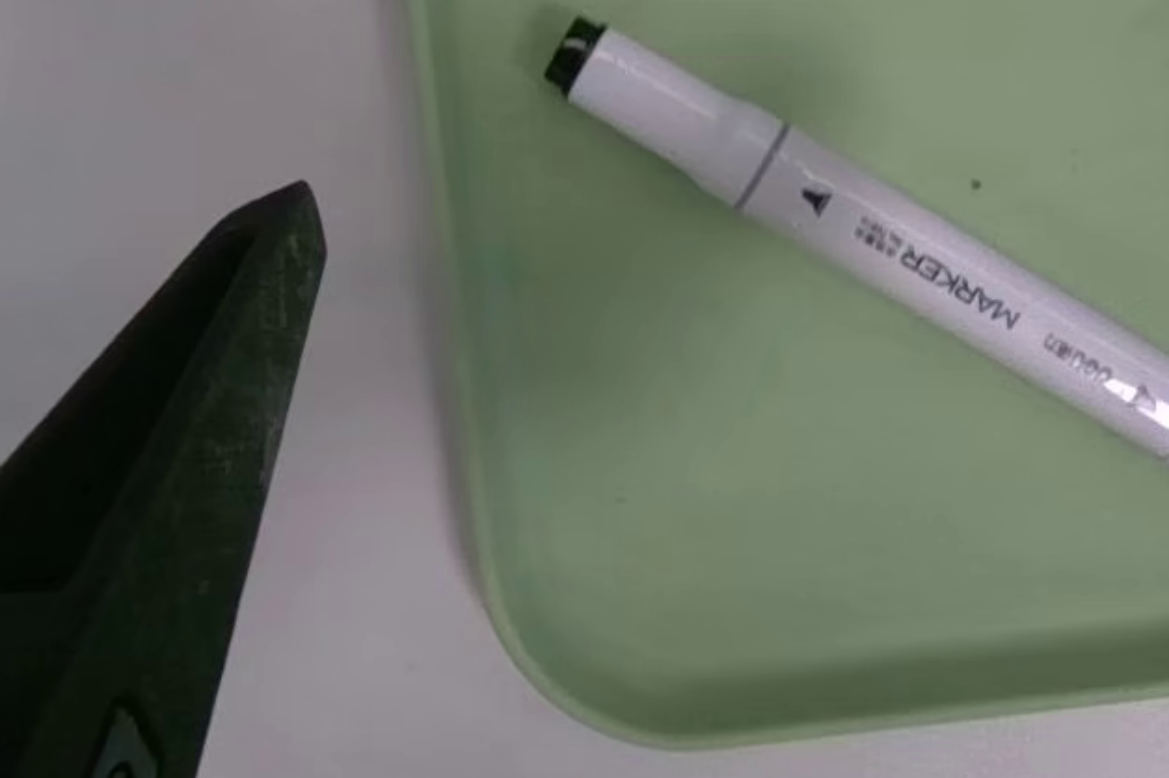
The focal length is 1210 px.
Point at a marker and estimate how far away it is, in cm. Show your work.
Position in the image: (935, 283)
Edge pixels: (925, 318), (973, 236)
Span in pixels = √((973 - 925)² + (318 - 236)²) = 95 px
True span ≈ 1.5 cm
Distance = focal length · true span / span in pixels = 1210 · 1.5 / 95 = 19.1 cm
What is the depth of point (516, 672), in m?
0.211
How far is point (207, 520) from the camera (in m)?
0.091
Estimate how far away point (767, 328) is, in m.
0.203
